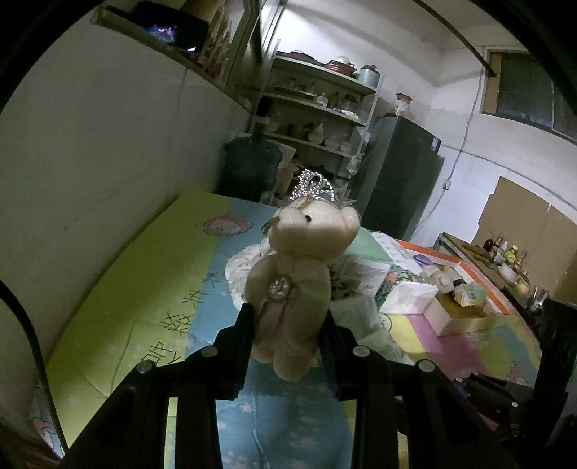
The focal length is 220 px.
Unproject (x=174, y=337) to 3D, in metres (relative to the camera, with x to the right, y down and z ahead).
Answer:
(-0.095, 0.073, 0.161)

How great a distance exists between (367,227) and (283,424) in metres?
2.149

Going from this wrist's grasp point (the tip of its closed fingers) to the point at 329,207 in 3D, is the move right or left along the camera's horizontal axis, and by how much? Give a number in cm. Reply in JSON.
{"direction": "right", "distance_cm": 2.3}

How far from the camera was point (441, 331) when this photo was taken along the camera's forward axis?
23.0 cm

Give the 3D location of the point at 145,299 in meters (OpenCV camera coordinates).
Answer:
(-0.138, 0.047, 0.182)

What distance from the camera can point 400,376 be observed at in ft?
0.210

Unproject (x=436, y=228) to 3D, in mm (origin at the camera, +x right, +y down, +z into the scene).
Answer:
(1520, -231, 1862)

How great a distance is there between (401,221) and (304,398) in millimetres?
2333

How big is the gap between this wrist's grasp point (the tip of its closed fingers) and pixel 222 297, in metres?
0.109

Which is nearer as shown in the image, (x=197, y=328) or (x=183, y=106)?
(x=197, y=328)

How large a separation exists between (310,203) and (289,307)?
5.6 centimetres

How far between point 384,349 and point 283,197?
1.344 m

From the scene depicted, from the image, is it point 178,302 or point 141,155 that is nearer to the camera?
point 178,302

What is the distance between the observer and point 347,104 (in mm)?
1796

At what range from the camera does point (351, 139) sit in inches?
75.76

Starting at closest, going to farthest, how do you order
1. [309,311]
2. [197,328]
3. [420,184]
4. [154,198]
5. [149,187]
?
[309,311] → [197,328] → [149,187] → [154,198] → [420,184]

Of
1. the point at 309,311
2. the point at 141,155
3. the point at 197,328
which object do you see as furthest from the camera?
the point at 141,155

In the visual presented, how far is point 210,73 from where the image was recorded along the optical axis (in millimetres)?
369

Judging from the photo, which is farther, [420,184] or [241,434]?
[420,184]

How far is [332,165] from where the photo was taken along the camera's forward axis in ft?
7.018

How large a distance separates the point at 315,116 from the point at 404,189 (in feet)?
3.685

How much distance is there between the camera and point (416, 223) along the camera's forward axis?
2.145 metres

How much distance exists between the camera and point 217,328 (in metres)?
0.183

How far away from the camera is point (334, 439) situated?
11.7 cm

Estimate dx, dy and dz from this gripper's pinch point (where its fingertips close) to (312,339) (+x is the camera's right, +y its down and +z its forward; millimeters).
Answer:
(13, 7, -31)

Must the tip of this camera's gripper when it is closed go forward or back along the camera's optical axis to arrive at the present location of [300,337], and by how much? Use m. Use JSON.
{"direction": "back", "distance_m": 0.033}

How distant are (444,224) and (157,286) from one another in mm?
2309
